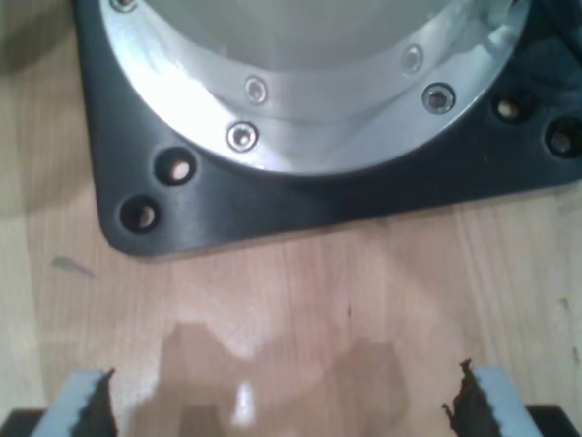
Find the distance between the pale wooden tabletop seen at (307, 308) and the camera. 6.8 inches.
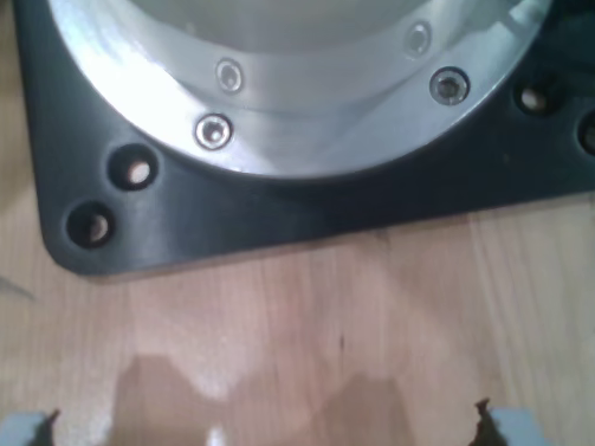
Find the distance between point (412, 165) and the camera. 6.7 inches.
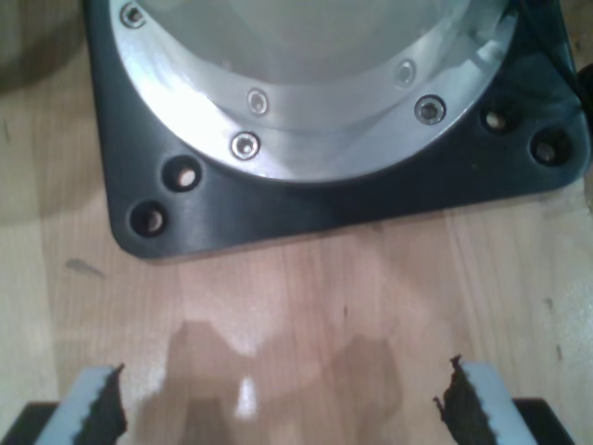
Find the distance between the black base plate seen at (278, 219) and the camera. 6.8 inches.
